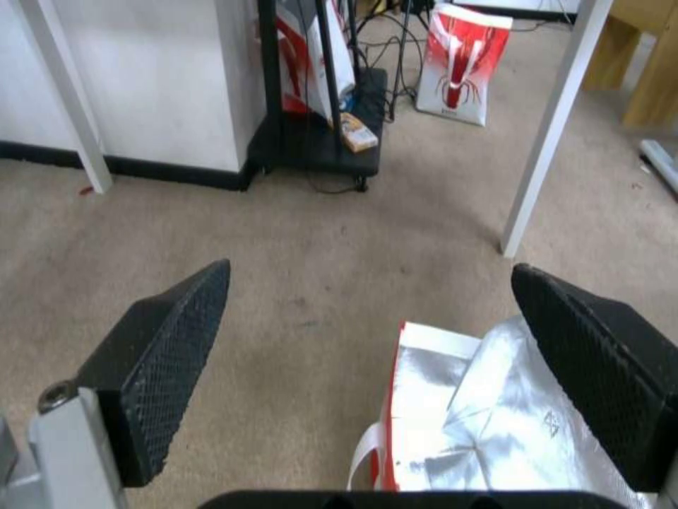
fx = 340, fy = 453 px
Query: How far away from the viewer does the spot at pixel (277, 174) sit in inches? A rough figure will do. Answer in a sentence.
Result: The depth is 44 inches.
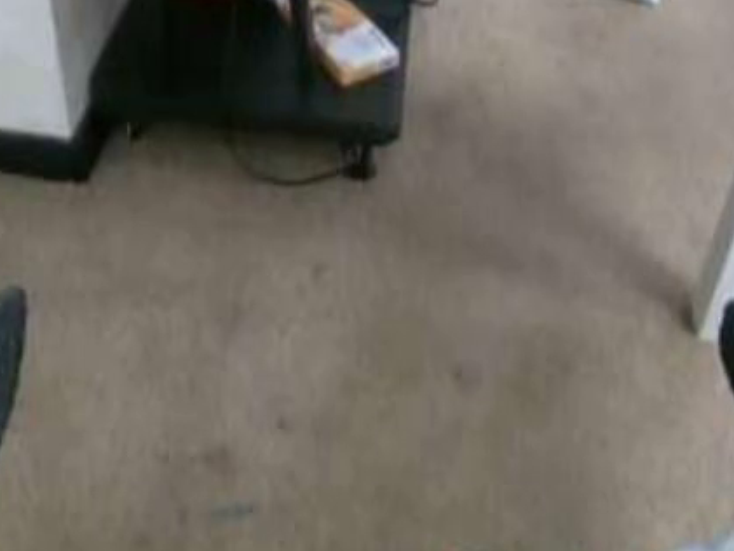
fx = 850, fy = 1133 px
Query: How far away from the viewer does the spot at pixel (638, 183) sit in inches? A rough figure will do. Answer in a sentence.
Result: The depth is 46 inches.
